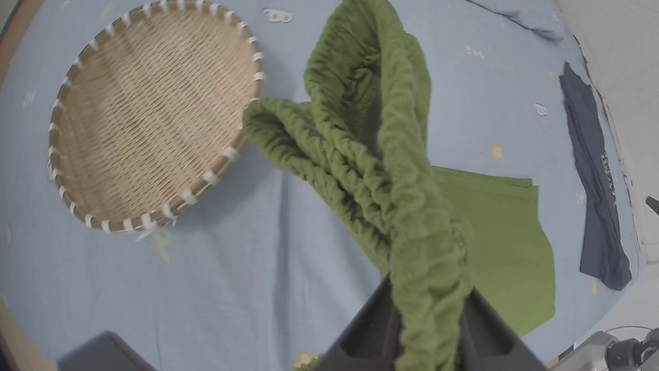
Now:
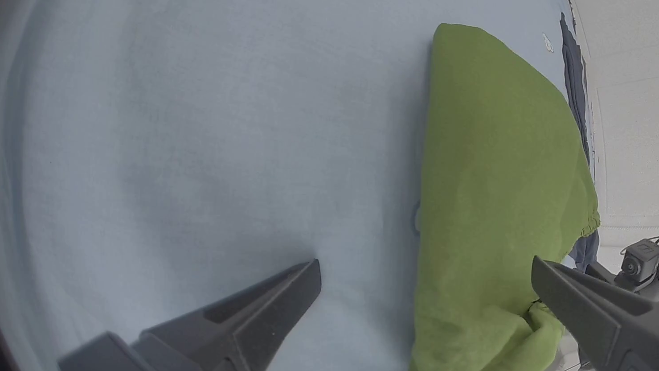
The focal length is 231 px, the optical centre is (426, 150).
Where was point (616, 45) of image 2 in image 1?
[627, 70]
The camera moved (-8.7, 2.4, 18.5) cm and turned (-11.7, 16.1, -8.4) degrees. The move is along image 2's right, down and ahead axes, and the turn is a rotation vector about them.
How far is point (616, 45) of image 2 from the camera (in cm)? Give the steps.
Match in image 1: (627, 70)
Lens distortion: too large to triangulate
Estimated depth ≈ 71.9 cm
